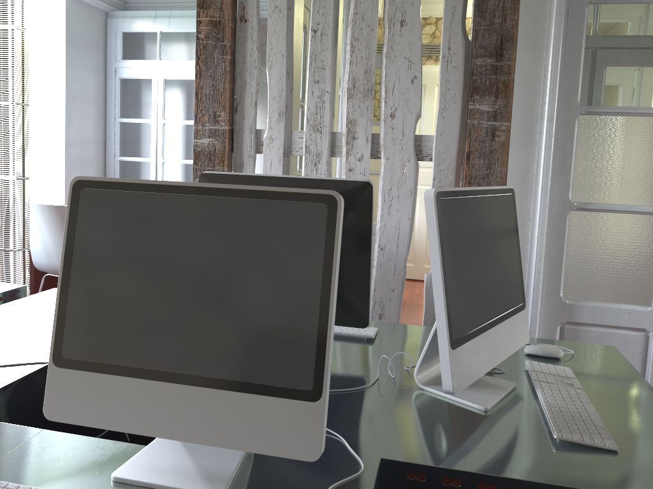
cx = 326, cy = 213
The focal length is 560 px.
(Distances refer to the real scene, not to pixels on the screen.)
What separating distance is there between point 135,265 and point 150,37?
246 inches

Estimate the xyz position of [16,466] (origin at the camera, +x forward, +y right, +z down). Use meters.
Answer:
(0.94, -0.52, 0.42)

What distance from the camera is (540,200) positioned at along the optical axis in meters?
2.40

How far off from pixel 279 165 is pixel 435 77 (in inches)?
144

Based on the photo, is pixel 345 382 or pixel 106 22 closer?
pixel 345 382

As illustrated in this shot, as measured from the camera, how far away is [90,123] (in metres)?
6.12

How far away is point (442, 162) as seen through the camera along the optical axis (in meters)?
2.54

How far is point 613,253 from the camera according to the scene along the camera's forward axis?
2433mm

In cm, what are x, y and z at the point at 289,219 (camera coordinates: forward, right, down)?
(90, -6, 1)

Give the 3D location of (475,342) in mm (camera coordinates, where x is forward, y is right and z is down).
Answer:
(1225, 323, 281)

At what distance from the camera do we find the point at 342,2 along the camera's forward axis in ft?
13.3

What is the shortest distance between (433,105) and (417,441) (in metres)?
5.15

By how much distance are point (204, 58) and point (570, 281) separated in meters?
1.96

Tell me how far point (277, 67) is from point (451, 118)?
0.84m

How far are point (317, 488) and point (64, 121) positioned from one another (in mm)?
5643

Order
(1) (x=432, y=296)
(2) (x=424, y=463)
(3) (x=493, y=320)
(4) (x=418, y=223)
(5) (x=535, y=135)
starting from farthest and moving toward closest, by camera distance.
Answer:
(4) (x=418, y=223) → (1) (x=432, y=296) → (5) (x=535, y=135) → (3) (x=493, y=320) → (2) (x=424, y=463)

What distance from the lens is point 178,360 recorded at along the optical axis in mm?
915

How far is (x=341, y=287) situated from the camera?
1530mm

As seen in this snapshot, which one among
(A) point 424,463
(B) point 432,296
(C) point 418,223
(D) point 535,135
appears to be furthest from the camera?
(C) point 418,223

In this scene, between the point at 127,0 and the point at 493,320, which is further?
the point at 127,0

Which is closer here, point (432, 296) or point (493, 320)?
point (493, 320)

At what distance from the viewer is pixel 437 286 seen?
1.13m

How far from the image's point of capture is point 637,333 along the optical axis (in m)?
2.44
